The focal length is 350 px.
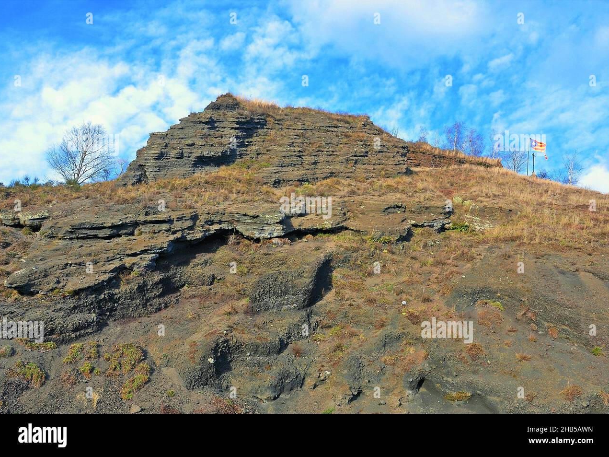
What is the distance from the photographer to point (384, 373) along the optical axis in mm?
10930

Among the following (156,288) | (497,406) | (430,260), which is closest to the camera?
(497,406)

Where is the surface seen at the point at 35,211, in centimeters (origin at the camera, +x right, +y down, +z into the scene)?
(-1209, -76, 1587)

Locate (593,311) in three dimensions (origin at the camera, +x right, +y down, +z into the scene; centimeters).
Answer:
(984, 283, 1195)

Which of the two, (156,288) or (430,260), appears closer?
(156,288)

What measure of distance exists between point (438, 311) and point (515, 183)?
59.7 feet

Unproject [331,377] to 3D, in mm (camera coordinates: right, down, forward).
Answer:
(833, 4602, 10928)

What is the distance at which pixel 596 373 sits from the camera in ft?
33.0

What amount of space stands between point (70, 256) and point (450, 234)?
16.8 metres

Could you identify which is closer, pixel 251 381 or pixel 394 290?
pixel 251 381

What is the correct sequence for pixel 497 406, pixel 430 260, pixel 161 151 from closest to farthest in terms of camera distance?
1. pixel 497 406
2. pixel 430 260
3. pixel 161 151

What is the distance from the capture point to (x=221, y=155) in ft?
76.1

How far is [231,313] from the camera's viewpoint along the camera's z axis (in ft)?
42.1

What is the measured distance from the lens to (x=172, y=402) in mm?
9897

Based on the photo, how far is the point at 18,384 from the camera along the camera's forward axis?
968 cm

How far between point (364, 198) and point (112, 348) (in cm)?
1328

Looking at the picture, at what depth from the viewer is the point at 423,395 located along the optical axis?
1051 cm

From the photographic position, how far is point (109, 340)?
38.1 ft

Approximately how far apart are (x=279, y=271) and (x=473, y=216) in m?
11.3

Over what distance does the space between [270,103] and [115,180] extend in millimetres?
12861

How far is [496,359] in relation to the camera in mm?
10902

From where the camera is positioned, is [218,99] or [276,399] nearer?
[276,399]

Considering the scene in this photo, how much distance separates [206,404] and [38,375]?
4.84 metres
